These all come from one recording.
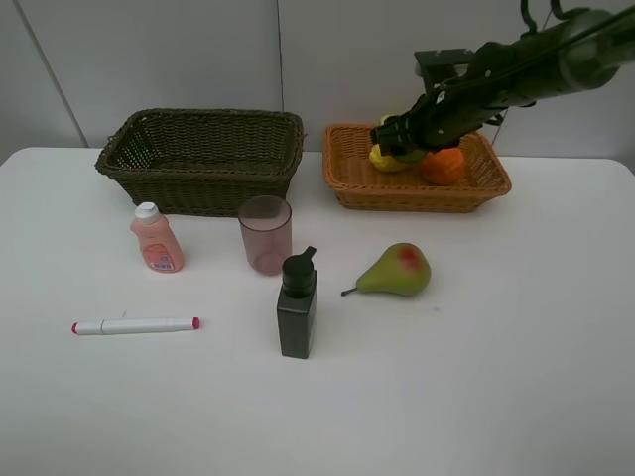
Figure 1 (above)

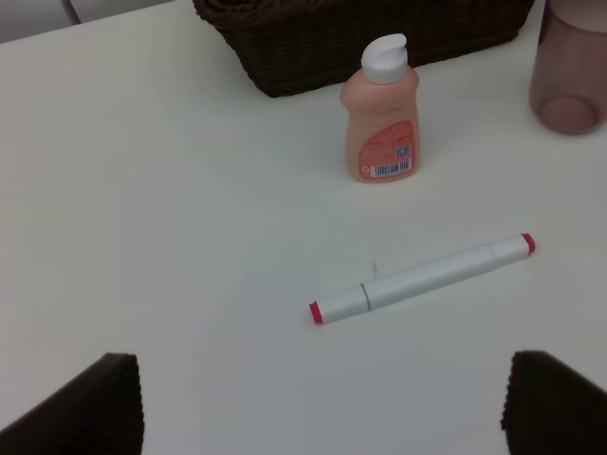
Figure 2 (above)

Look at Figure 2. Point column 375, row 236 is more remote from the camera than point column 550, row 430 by 320 mm.
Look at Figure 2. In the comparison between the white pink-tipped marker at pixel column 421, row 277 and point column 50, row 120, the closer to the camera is the white pink-tipped marker at pixel column 421, row 277.
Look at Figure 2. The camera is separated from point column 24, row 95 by 545 mm.
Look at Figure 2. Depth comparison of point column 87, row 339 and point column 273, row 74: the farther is point column 273, row 74.
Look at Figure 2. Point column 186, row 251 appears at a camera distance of 427 mm.
